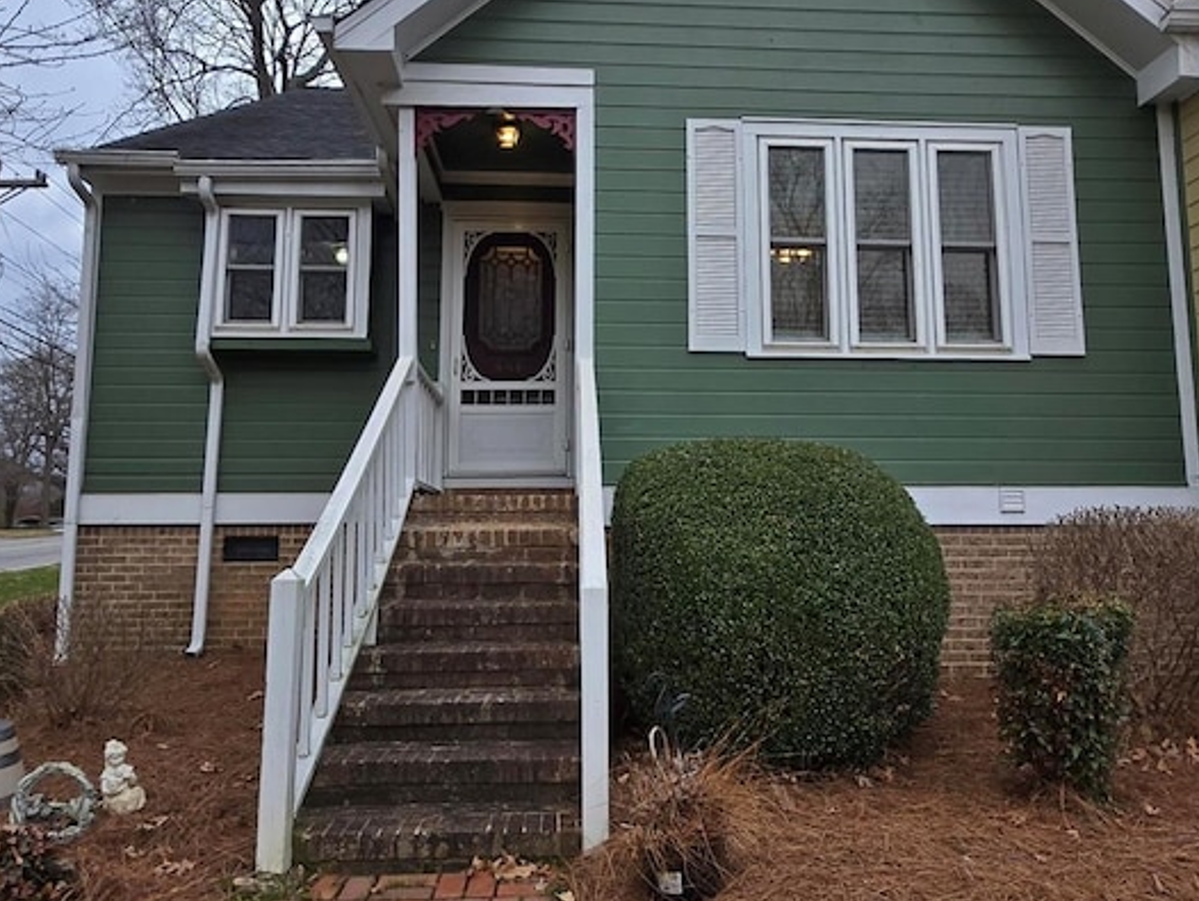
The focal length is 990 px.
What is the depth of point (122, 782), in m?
4.496
